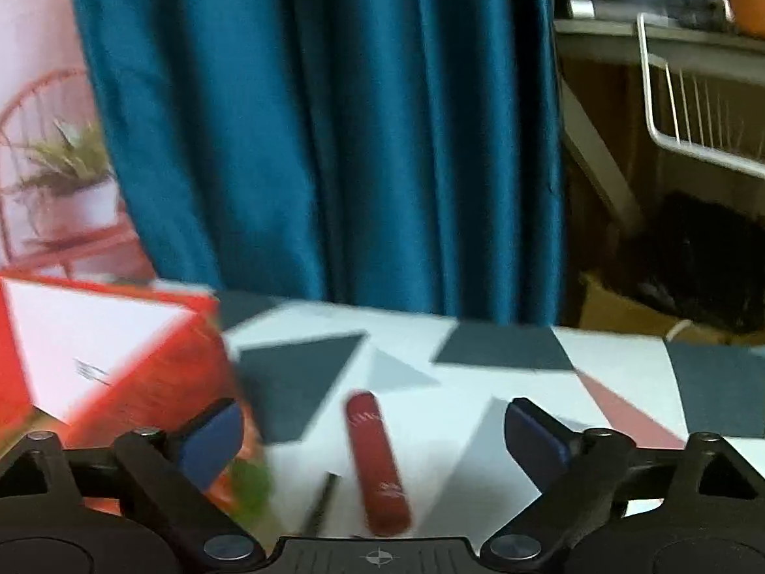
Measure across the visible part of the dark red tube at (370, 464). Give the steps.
True size ≈ 2.4 cm
Edges: (355, 468), (395, 459)
Size in the image = √((395 − 355)² + (468 − 459)²) = 41 px
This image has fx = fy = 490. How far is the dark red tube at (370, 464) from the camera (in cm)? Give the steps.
Depth = focal length × true size / size in the image = 490 × 2.4 / 41 = 28.7 cm
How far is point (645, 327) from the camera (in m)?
0.648
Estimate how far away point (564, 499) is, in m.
0.065
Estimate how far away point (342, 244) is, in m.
0.504
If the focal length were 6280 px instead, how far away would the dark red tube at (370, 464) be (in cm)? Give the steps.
Depth = focal length × true size / size in the image = 6280 × 2.4 / 41 = 367.6 cm
